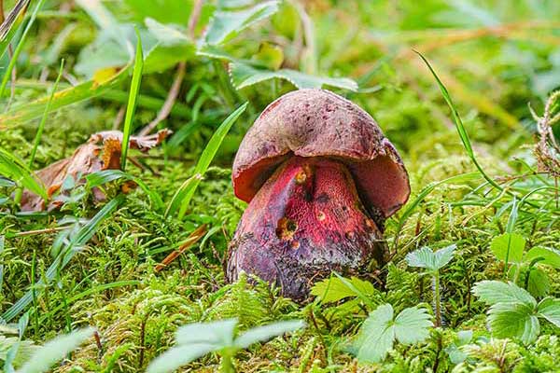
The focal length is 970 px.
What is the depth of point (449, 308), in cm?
46.5
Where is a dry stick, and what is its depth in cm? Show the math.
Position in the image: (183, 247)
Edges: (156, 270), (205, 227)
Size in pixels = sqrt((205 - 156)^2 + (270 - 227)^2) = 65 px
Physical size: about 3.6 cm
Depth = focal length * physical size / size in pixels = 970 * 3.6 / 65 = 53.7 cm
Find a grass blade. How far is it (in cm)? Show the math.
Position in the image: (132, 100)
Edges: (122, 169), (137, 29)
Size in pixels = sqrt((137 - 122)^2 + (169 - 29)^2) = 141 px
Physical size: about 7.4 cm
Depth = focal length * physical size / size in pixels = 970 * 7.4 / 141 = 50.9 cm
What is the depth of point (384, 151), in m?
0.471
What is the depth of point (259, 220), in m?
0.481
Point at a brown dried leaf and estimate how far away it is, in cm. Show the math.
Position in the image: (87, 165)
Edges: (21, 200), (167, 130)
Size in pixels = sqrt((167 - 21)^2 + (200 - 130)^2) = 162 px
Physical size: about 9.0 cm
Depth = focal length * physical size / size in pixels = 970 * 9.0 / 162 = 53.9 cm
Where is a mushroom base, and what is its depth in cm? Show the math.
Position in the image: (304, 228)
Edges: (228, 264), (360, 202)
Size in pixels = sqrt((360 - 228)^2 + (264 - 202)^2) = 146 px
Physical size: about 7.2 cm
Depth = focal length * physical size / size in pixels = 970 * 7.2 / 146 = 47.8 cm
